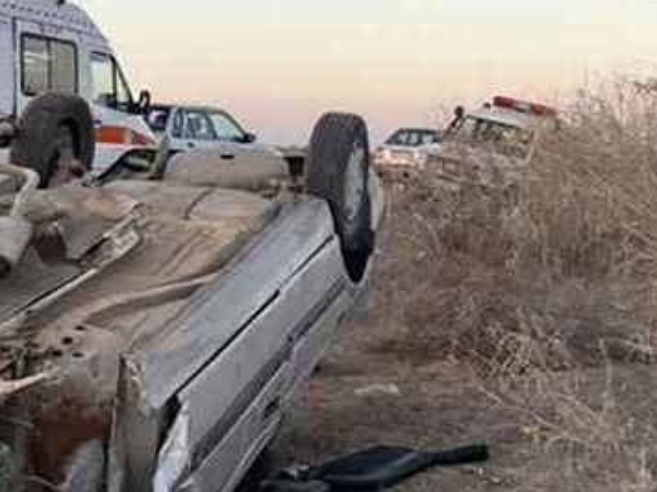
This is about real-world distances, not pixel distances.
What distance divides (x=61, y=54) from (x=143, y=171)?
29.1ft

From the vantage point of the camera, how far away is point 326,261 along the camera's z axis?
5.00 meters

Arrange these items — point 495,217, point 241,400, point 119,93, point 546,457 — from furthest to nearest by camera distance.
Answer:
point 119,93
point 495,217
point 546,457
point 241,400

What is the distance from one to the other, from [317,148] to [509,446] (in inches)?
64.1

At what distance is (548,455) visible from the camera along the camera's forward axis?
554cm

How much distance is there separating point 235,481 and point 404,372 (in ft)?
11.4

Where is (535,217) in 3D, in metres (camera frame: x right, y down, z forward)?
(1.82, -0.25, 11.57)

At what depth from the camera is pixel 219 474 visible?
3856 mm

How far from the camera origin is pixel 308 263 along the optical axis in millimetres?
4815

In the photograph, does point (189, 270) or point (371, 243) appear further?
point (371, 243)

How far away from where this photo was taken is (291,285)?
4600mm

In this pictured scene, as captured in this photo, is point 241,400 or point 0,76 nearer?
point 241,400

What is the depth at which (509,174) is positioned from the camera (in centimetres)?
1208

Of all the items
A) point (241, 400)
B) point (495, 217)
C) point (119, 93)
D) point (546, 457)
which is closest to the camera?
point (241, 400)

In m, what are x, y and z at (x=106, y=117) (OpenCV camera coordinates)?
(-2.61, -1.52, 14.96)

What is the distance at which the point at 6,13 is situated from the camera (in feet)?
44.2

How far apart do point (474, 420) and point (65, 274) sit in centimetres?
264

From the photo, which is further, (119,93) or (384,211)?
(119,93)

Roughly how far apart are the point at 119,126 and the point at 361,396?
9.05 meters

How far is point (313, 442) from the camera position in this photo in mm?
5819

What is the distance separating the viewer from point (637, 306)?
8.05 metres

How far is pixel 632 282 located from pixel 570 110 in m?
4.39

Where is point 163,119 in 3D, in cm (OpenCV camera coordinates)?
(-236, -182, 1830)
